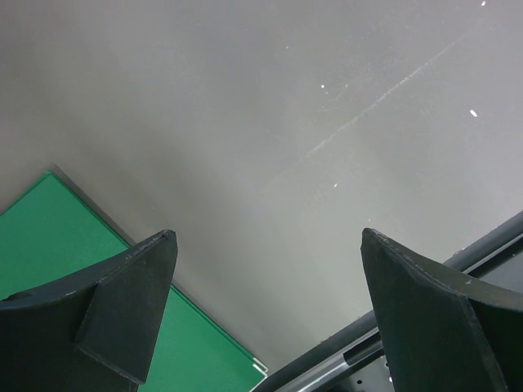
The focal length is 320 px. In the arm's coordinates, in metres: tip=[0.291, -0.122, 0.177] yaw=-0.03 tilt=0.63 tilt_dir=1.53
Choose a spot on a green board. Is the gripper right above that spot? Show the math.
Green board: at (53, 236)
Going straight down, the gripper lands at: (268, 175)
Error right in the image ≈ -0.204 m
Error up in the image ≈ -0.052 m
Image right, in the arm's axes = (cos(yaw), sin(yaw)) = (cos(-0.03), sin(-0.03)) = (1.000, -0.030)
Image up, in the arm's axes = (-sin(yaw), cos(yaw)) = (0.030, 1.000)
Move = error right × image right + error up × image up = -0.204 × (1.000, -0.030) + (-0.052) × (0.030, 1.000) = (-0.206, -0.046) m
New position = tip + move = (0.291, -0.122) + (-0.206, -0.046) = (0.085, -0.168) m
Length of the move = √((-0.206)² + (-0.046)²) = 0.211 m
Lined up (within 0.02 m)? 0.211 ≥ 0.02, so no
